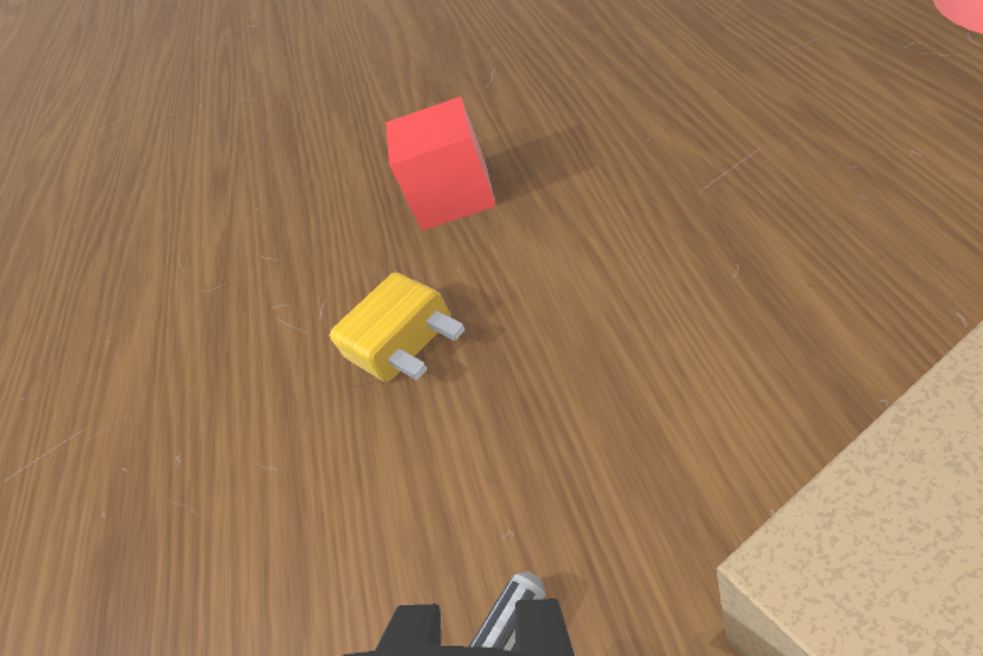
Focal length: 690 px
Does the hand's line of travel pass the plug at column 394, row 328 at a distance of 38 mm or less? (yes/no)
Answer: no
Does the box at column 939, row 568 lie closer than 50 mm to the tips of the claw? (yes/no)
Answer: no
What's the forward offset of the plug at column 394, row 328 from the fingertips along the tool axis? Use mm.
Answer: about 122 mm
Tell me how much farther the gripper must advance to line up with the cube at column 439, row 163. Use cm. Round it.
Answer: about 17 cm
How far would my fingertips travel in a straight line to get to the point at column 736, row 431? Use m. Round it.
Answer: about 0.11 m
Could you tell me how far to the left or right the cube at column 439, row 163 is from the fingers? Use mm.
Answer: left: 24 mm
